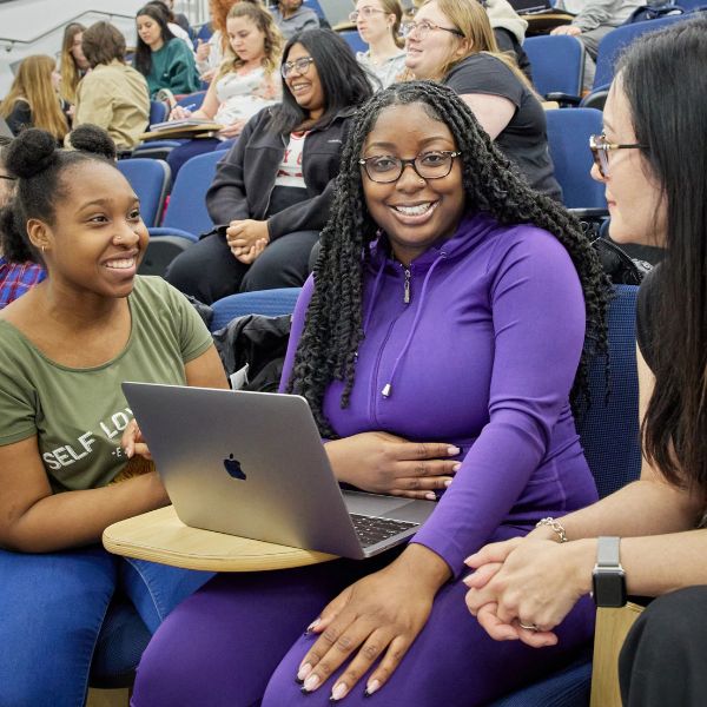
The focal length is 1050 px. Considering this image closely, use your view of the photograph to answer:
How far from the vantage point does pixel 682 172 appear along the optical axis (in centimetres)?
121

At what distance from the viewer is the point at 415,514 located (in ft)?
5.16

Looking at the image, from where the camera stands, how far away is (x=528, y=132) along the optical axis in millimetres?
2980

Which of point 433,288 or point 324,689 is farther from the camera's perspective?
point 433,288

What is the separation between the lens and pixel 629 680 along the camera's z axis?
109cm

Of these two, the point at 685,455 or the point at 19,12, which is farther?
the point at 19,12

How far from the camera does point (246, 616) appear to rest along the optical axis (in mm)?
1528

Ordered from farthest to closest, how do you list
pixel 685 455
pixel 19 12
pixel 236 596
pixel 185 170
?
pixel 19 12, pixel 185 170, pixel 236 596, pixel 685 455

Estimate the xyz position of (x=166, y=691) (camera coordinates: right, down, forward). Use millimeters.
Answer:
(-263, 476, 1481)

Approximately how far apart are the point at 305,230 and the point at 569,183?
83 cm

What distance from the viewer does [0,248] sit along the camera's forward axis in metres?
2.05

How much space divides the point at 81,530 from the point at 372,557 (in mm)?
493

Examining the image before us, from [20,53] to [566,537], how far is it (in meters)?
9.32

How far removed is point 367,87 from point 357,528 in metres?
2.13

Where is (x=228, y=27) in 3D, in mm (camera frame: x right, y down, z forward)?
(-576, -1496, 4824)

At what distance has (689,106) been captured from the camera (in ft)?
3.95

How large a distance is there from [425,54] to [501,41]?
4.11 ft

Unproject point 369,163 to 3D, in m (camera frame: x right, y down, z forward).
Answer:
(0.03, -0.33, 1.80)

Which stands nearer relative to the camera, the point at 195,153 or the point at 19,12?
the point at 195,153

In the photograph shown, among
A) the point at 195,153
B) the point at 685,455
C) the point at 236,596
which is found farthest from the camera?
the point at 195,153

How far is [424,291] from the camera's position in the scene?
174 cm

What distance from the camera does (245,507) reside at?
4.79 ft

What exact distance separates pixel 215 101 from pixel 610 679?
4575mm
